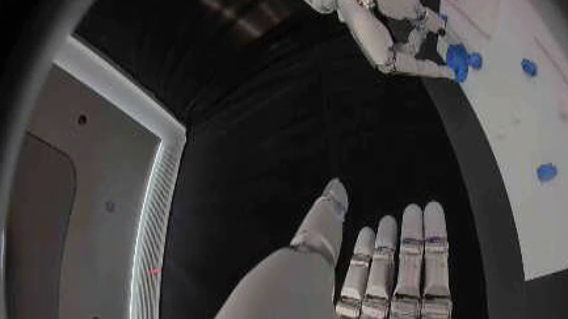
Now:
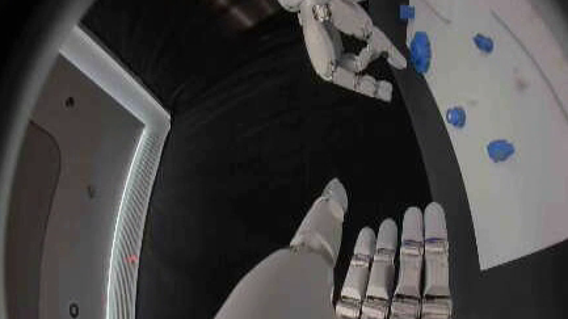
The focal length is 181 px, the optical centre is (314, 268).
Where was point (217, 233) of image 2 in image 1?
[240, 243]
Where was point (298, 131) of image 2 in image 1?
[317, 138]
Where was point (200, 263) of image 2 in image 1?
[223, 274]
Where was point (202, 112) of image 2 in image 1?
[217, 123]
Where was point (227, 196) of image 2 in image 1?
[249, 206]
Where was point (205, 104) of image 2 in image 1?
[219, 115]
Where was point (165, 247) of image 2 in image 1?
[187, 259]
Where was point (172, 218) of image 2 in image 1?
[193, 230]
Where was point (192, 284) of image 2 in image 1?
[216, 295]
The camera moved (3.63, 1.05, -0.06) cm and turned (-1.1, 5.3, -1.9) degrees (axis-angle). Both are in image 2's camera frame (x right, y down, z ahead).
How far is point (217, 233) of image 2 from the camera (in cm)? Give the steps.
Same point in image 1: (240, 243)
Lens distortion: too large to triangulate
Depth by eye ≈ 72.6 cm
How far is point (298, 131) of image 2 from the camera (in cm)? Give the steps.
Same point in image 1: (317, 138)
Lens distortion: too large to triangulate
Depth by eye ≈ 74.8 cm
